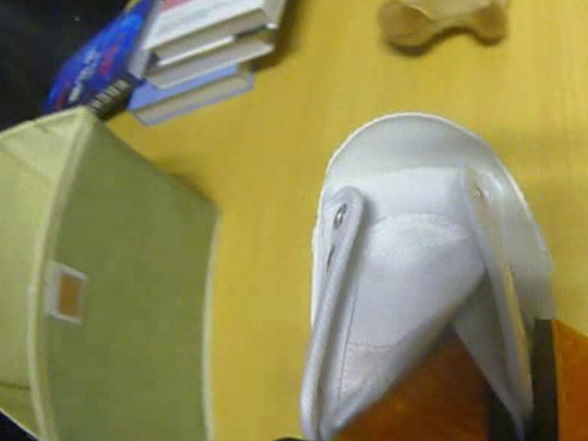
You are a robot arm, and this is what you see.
**How far is it from the surface at (163, 347) over to the white shoe near (409, 259)?**
0.276 metres.

**Tell me how far into the scene the surface at (280, 195) sits, measured from the camera.**
0.434 metres.

**Compute the depth of the white shoe near (409, 259) in camera coordinates.**
0.162 metres.

**which is nearer, the surface at (193, 352) or the surface at (391, 278)**
The surface at (391, 278).

**Camera distance of the surface at (163, 347)?**
0.372 metres.

